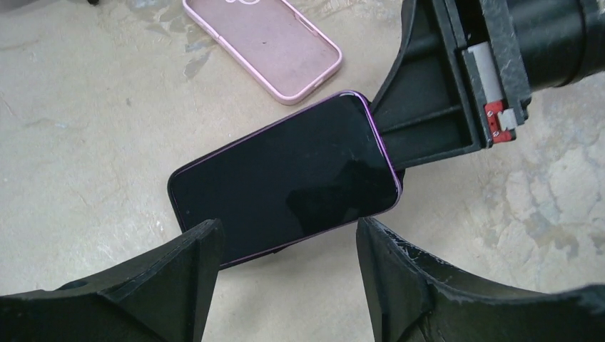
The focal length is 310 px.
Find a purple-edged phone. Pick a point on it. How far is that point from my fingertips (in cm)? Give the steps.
Where the fingertips would meet: pixel (290, 226), depth ≈ 14.8 cm
Purple-edged phone: pixel (301, 178), depth ≈ 17.5 cm
Forward = object depth - fingertip depth = 17.5 - 14.8 = 2.7 cm
Right of the fingertips ≈ 0.5 cm
Down from the fingertips ≈ -2.2 cm
Straight-line distance = sqrt(forward^2 + right^2 + down^2) = sqrt(2.7^2 + 0.5^2 + (-2.2)^2) = 3.5 cm
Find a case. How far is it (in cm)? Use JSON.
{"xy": [274, 42], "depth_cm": 28.3}
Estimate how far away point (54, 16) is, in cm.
27.4
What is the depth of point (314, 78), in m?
0.28
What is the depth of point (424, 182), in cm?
25.6
